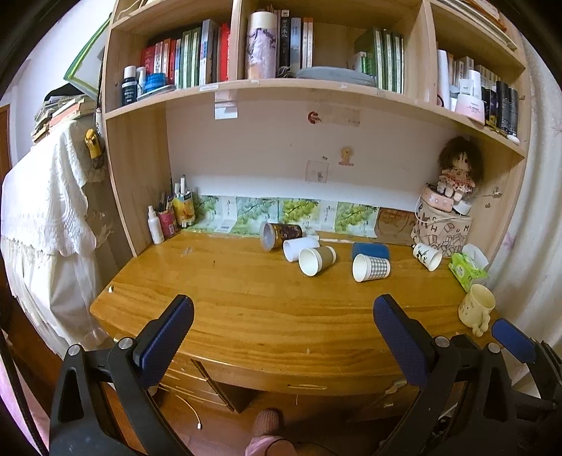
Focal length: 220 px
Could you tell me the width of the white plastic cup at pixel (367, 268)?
0.058 meters
